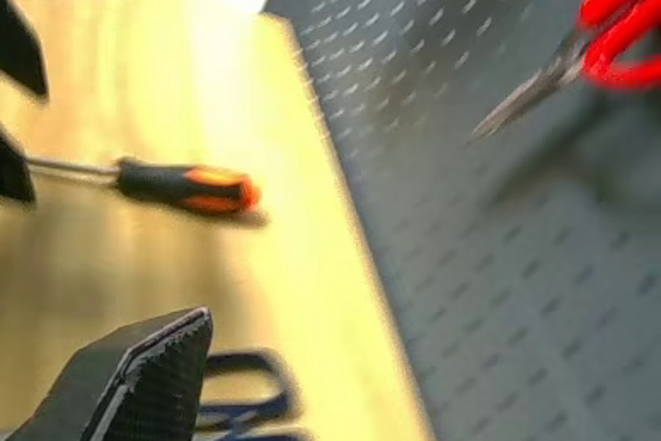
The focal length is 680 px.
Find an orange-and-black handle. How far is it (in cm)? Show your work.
Location: (201, 189)
Edges: (116, 176), (259, 198)
Apparent span = √((259 - 116)² + (198 - 176)²) = 145 px
Physical span ≈ 8.4 cm
Depth = focal length · physical span / apparent span = 680 · 8.4 / 145 = 39.4 cm
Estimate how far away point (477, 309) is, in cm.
36.5
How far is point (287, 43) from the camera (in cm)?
59.1
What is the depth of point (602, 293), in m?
0.287
